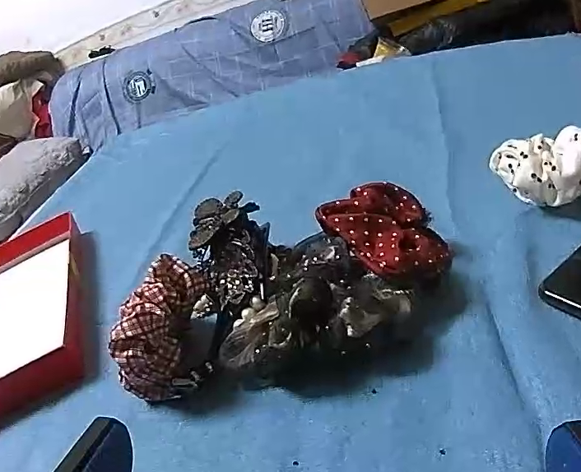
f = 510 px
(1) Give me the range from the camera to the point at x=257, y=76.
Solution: ~177.4 cm.
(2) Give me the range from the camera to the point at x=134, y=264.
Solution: ~43.8 cm.
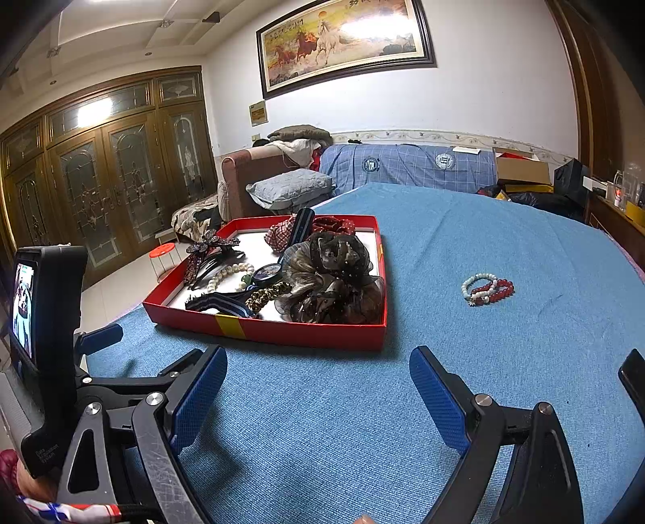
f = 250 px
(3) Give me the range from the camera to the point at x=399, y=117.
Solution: ~165.2 cm.
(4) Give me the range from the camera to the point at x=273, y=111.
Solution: ~236.9 cm.
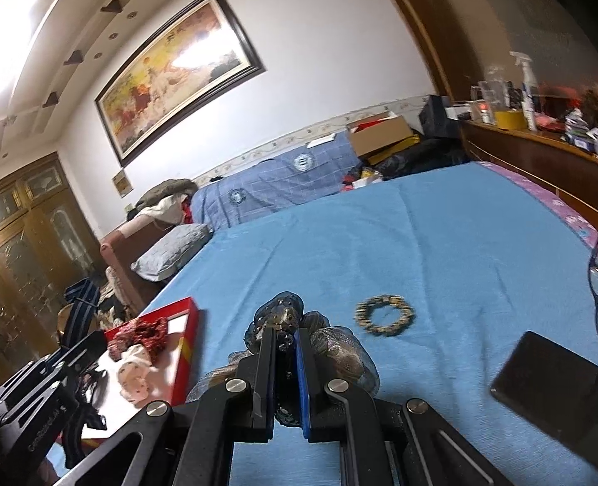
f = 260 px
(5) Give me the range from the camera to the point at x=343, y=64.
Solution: ~150.9 cm.
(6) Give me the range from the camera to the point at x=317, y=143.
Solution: ~170.6 cm.
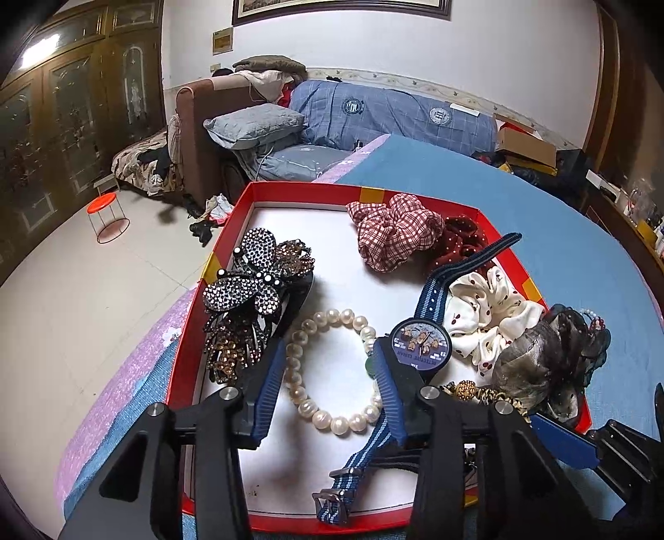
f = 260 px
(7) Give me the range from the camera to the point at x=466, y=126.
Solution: ~120.9 cm.
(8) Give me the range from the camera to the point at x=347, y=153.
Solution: ~146.6 cm.
